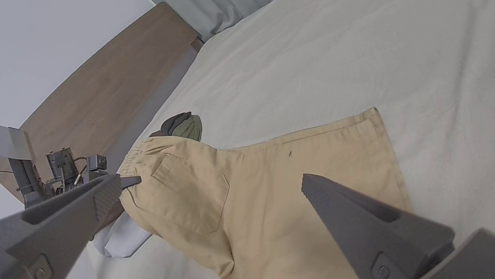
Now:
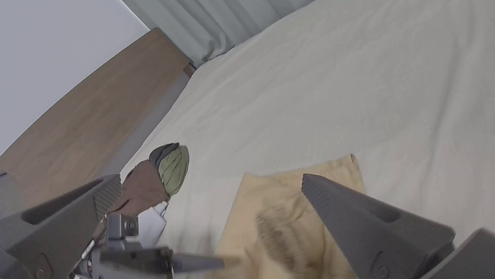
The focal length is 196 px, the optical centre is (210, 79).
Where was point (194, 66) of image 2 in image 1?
[202, 40]
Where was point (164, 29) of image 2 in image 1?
[171, 3]
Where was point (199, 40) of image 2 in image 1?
[207, 13]
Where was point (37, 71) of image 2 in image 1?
[45, 51]
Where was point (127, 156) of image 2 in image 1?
[138, 130]
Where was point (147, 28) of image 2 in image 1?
[153, 3]
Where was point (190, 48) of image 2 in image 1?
[198, 21]
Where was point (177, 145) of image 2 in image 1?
[189, 115]
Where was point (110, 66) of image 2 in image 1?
[117, 42]
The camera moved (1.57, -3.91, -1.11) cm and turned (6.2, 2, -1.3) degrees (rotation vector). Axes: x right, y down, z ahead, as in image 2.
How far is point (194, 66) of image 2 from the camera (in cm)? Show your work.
Same point in image 1: (202, 40)
Lens distortion: small
Without the rotation = (202, 40) rotated by (-6.2, -2, 1.3) degrees = (196, 61)
Disparity in y = 61 - 66 = -5 px, too small to triangulate
Depth: about 155.7 cm
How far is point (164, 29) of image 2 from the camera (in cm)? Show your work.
Same point in image 1: (171, 3)
Lens distortion: small
Without the rotation = (171, 3) rotated by (-6.2, -2, 1.3) degrees = (167, 25)
Disparity in y = 25 - 29 = -4 px, too small to triangulate
Depth: about 142.5 cm
